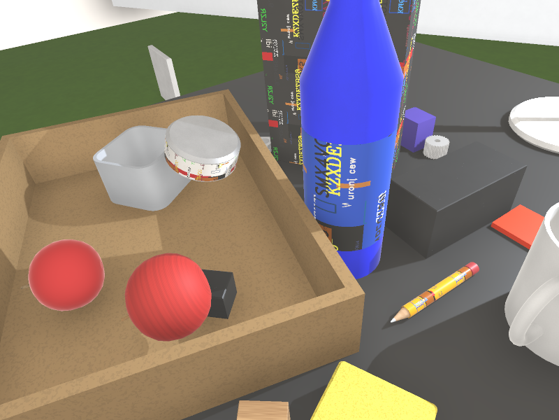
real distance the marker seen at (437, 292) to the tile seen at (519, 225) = 0.141 meters
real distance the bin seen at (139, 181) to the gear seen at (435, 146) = 0.375 meters
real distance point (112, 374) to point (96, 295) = 0.141 meters
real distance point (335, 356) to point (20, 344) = 0.275 meters
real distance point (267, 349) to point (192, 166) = 0.226 meters
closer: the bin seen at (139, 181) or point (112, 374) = point (112, 374)
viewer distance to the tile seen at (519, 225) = 0.418 meters
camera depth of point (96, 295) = 0.368 meters
